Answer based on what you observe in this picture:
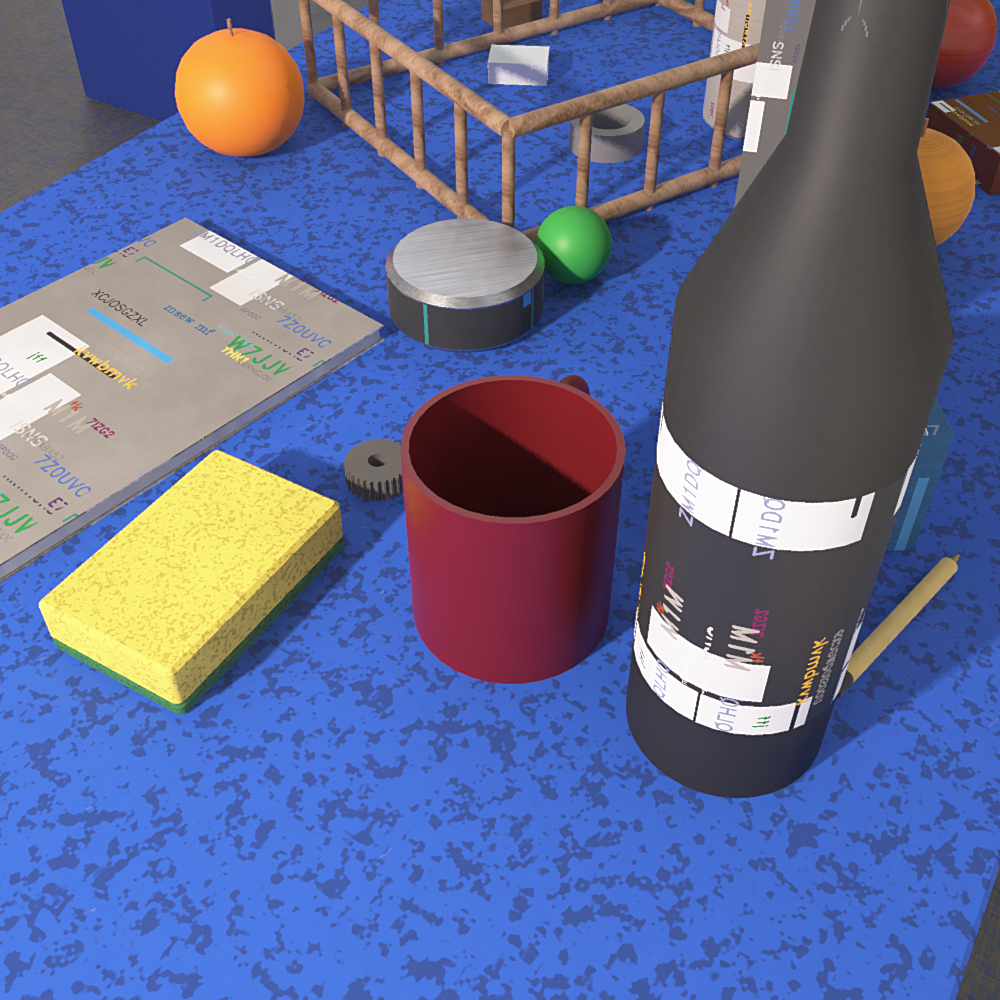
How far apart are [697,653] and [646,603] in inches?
1.05

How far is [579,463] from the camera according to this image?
18.74 inches

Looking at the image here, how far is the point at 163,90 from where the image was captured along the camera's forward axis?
2512 mm

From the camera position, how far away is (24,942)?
38.9 cm

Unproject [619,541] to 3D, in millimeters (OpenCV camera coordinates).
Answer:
(53, 18, 523)

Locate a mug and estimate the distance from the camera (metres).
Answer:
[517, 567], 0.419 metres

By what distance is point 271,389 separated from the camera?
0.58 metres

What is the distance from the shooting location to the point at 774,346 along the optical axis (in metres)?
0.30

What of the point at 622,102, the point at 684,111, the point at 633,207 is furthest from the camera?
the point at 684,111

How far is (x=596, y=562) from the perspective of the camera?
438 mm

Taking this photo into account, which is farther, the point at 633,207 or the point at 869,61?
the point at 633,207

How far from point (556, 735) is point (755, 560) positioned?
0.452ft

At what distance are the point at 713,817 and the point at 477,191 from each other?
0.46 meters

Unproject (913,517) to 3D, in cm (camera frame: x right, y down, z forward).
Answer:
(17.7, 0.7, 50.3)

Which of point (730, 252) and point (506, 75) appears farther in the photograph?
point (506, 75)

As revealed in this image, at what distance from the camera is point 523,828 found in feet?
1.38

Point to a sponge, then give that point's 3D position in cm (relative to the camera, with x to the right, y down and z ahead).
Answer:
(194, 579), at (-12.2, 3.2, 46.9)

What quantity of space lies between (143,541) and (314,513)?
71mm

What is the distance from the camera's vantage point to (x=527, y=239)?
2.093 feet
